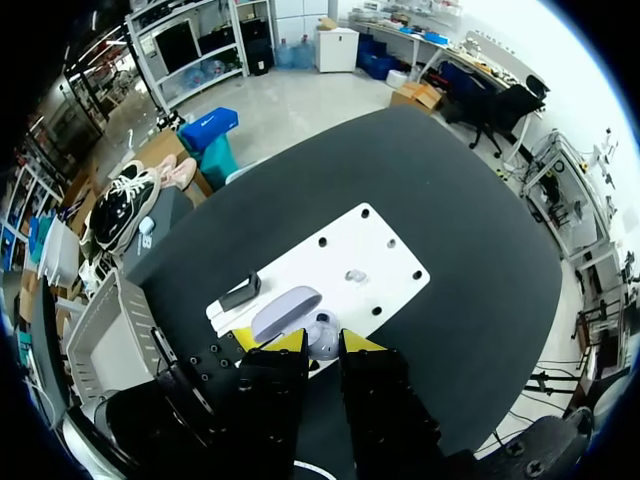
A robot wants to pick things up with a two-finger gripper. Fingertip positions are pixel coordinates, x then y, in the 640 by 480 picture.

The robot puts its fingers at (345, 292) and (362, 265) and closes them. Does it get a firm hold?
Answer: Yes

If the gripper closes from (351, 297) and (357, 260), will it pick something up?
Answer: Yes

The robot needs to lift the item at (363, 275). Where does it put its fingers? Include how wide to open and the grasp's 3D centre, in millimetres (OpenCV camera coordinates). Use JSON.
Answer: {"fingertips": [[349, 291], [358, 267]], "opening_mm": 35, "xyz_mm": [39, 37, 277]}

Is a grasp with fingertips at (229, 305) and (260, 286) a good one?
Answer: No

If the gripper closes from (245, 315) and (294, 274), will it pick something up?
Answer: No

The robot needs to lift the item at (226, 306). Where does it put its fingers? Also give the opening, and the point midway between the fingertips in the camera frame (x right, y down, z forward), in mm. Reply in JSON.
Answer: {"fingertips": [[237, 282], [253, 309]], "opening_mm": 44, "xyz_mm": [-107, 60, 267]}

